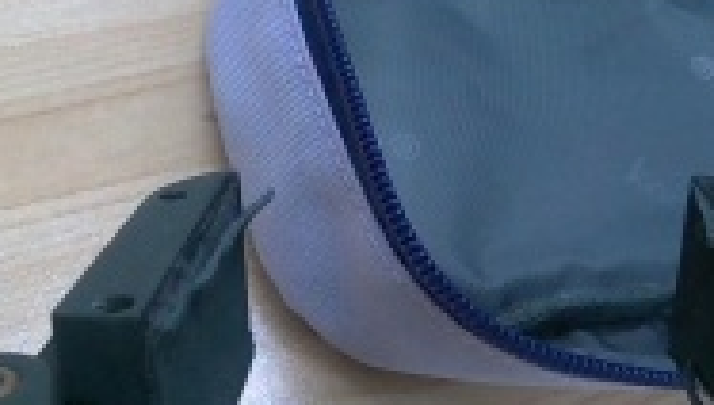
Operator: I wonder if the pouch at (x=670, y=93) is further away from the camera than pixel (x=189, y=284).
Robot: yes
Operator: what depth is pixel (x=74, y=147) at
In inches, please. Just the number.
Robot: 6.4
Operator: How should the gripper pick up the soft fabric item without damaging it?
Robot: Pinch the fabric edge gently and avoid snagging the teeth along it.
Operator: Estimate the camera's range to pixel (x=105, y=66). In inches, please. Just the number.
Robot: 6.8
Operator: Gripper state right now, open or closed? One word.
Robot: Open
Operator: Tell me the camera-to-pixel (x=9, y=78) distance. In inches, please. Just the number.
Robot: 6.6
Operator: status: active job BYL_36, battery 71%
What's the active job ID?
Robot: BYL_36
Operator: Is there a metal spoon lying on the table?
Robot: No, no spoon in view.
